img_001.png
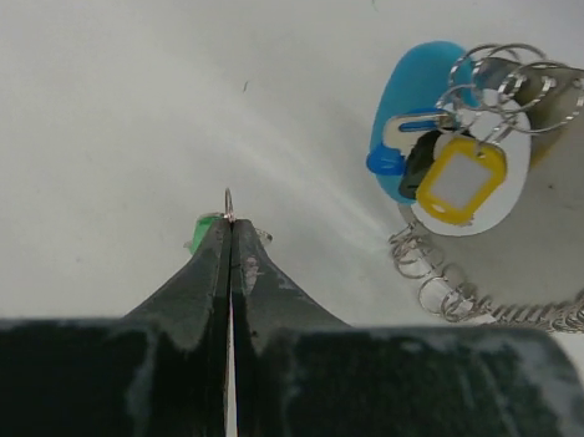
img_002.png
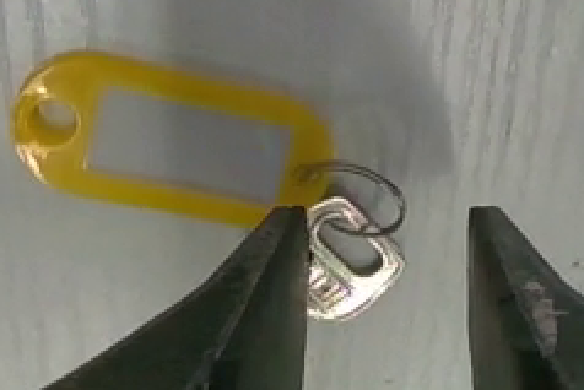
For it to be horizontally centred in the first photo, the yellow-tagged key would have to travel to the left.
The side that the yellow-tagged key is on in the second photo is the left.
